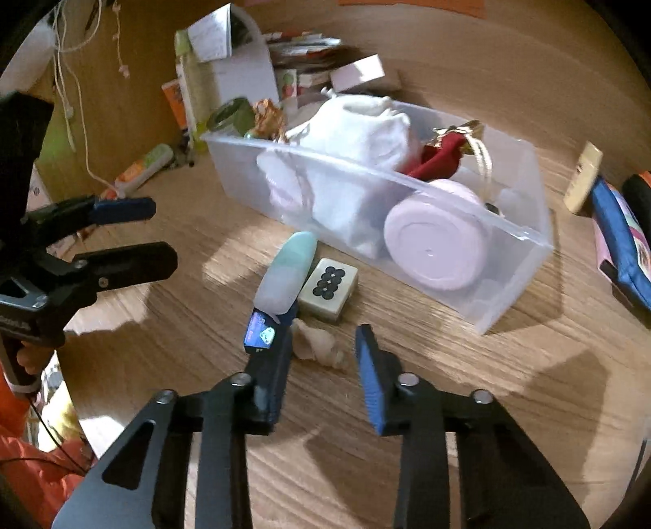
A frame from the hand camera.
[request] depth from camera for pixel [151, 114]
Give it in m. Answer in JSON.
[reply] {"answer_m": 0.288}
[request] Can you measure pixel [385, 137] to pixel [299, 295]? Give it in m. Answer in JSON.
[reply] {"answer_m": 0.102}
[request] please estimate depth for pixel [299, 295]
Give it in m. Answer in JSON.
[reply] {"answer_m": 0.139}
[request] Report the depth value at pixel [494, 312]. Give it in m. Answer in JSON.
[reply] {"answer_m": 0.112}
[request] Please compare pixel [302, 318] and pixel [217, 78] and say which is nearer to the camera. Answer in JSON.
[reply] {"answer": "pixel [302, 318]"}
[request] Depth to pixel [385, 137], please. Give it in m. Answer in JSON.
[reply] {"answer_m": 0.125}
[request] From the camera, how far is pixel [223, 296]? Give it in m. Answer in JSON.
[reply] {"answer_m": 0.162}
